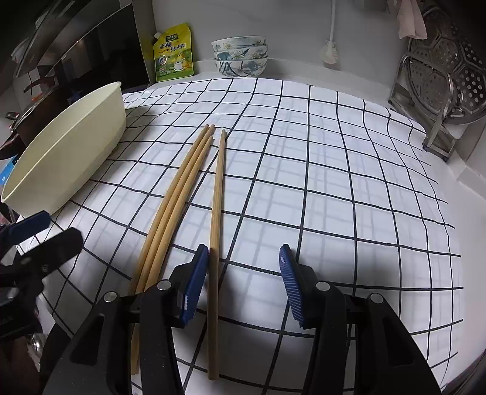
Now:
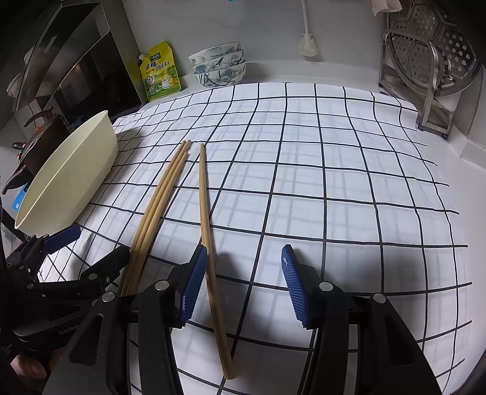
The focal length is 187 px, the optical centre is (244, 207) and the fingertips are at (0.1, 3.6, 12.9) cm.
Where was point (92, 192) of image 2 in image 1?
[95, 167]
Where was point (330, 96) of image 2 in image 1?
[350, 106]
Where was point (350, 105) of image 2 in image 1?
[368, 117]
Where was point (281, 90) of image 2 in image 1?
[304, 92]
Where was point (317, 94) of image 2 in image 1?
[338, 102]
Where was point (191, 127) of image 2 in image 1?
[211, 112]
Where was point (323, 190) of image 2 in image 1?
[351, 193]
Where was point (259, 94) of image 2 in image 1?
[282, 91]
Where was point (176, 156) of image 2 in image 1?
[199, 139]
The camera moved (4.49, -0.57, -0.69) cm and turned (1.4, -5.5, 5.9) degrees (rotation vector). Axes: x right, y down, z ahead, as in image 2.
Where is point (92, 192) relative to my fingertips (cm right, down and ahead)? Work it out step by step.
Match in image 1: (95, 167)
Lens distortion: too large to triangulate
Estimated depth ≈ 20.6 cm
Right of the camera ≈ -22.2 cm
Down from the camera ≈ -2.2 cm
Offset = (right, down, depth) - fingertips = (-22.2, -2.2, 20.6) - (0.1, 3.6, 12.9) = (-22.3, -5.8, 7.7) cm
Between the fingers? no
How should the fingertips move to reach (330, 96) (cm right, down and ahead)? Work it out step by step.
Match in image 1: (350, 106)
Lens distortion: too large to triangulate
Estimated depth ≈ 22.9 cm
Right of the camera ≈ 13.4 cm
Down from the camera ≈ -17.2 cm
Offset = (right, down, depth) - fingertips = (13.4, -17.2, 22.9) - (0.1, 3.6, 12.9) = (13.3, -20.8, 10.0) cm
Between the fingers? no
